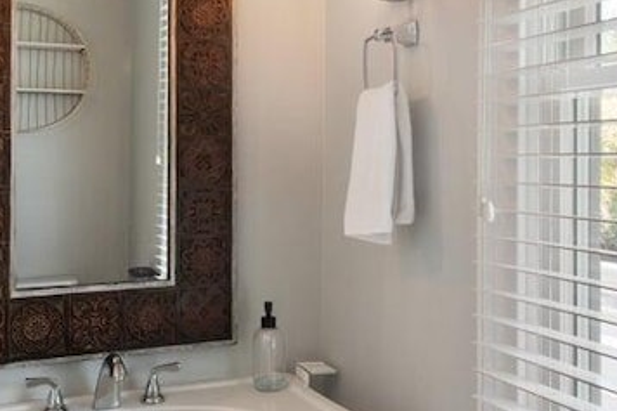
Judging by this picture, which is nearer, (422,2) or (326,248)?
(422,2)

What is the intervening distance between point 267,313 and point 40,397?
57cm

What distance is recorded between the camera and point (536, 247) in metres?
1.45

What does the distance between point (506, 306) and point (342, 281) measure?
0.65m

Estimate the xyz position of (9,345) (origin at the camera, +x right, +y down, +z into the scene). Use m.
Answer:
(-0.68, 0.32, 1.82)

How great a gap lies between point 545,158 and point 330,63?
838mm

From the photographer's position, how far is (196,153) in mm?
1992

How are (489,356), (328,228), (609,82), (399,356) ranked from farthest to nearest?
(328,228)
(399,356)
(489,356)
(609,82)

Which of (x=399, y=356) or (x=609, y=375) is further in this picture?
(x=399, y=356)

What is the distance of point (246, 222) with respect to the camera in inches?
82.4

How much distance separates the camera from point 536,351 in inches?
57.3

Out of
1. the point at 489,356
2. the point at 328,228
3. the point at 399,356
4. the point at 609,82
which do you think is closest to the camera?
the point at 609,82

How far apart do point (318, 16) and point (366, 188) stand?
0.64m

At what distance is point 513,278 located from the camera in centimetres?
149

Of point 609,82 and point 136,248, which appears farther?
point 136,248

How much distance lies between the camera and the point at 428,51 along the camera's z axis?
5.60 feet

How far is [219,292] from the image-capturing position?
204 centimetres

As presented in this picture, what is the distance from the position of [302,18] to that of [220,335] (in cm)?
86

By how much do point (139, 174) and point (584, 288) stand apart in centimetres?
106

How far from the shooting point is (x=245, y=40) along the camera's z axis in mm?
2059

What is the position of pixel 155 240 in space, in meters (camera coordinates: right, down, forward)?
(-0.38, 0.08, 1.97)

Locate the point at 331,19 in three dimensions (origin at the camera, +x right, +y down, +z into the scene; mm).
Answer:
(62, -492, 2120)

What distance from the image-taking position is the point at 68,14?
1.84 metres
